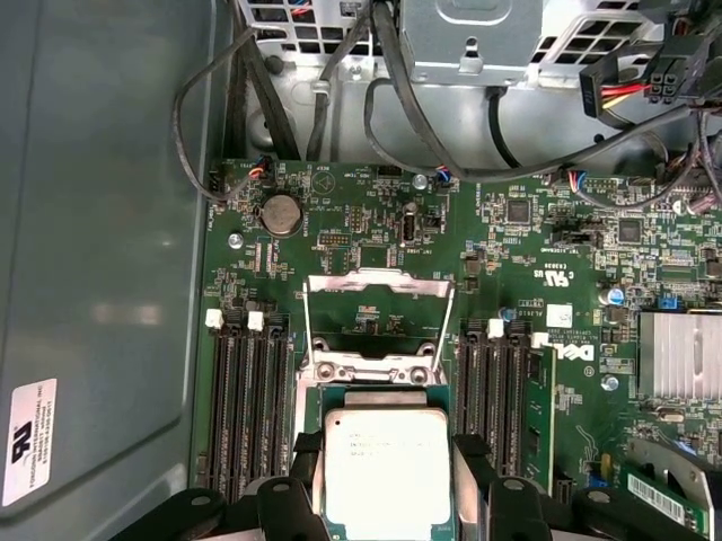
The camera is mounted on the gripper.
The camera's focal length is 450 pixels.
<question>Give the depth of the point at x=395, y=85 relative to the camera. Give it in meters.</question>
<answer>0.168 meters</answer>
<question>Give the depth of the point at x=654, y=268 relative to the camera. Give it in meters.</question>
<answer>0.228 meters</answer>
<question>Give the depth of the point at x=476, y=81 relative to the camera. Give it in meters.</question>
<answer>0.162 meters</answer>
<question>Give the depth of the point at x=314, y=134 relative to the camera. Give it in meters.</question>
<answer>0.251 meters</answer>
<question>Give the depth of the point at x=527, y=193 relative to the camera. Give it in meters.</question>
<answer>0.232 meters</answer>
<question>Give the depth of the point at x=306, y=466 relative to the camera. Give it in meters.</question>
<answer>0.129 meters</answer>
